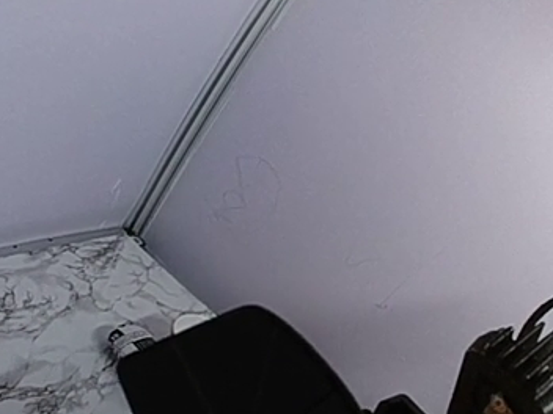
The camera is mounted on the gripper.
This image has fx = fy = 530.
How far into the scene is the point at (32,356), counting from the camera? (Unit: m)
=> 0.558
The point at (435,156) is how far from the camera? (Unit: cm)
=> 79.7
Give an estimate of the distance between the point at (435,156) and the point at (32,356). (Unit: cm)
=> 63.6
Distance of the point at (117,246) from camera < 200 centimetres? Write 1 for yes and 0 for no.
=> 1
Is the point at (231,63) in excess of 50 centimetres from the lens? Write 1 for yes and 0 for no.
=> 1
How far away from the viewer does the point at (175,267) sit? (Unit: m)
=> 0.994
